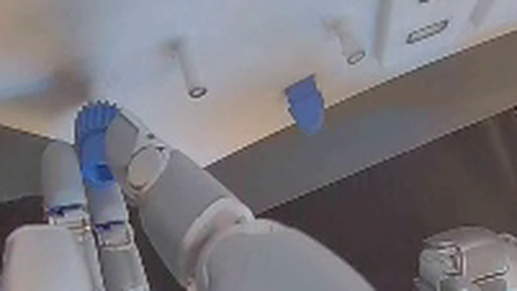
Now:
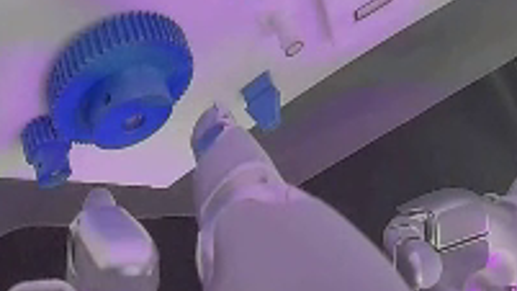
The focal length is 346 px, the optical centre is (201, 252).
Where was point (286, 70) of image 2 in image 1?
[334, 77]
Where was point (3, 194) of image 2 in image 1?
[21, 151]
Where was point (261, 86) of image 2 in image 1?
[306, 88]
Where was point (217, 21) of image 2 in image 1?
[290, 13]
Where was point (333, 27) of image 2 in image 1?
[387, 44]
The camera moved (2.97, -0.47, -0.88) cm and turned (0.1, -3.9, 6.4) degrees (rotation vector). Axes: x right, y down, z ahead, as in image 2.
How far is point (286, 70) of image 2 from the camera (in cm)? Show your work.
Match in image 1: (334, 77)
Lens distortion: too large to triangulate
Depth by eye ≈ 20.2 cm
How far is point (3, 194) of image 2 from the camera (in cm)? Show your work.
Match in image 1: (21, 151)
Lens distortion: too large to triangulate
Depth by eye ≈ 18.2 cm
